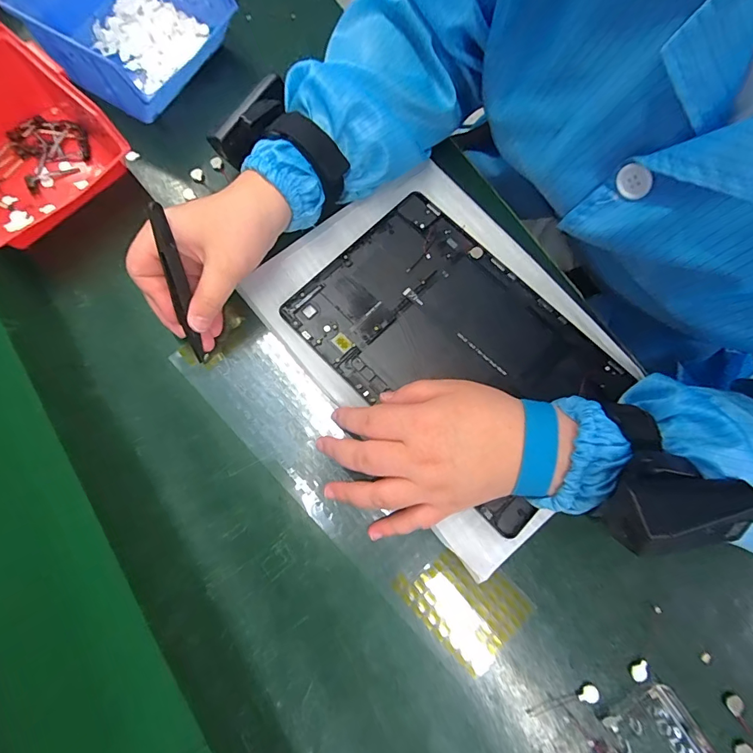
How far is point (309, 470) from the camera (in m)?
0.30
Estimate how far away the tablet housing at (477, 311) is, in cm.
32.7
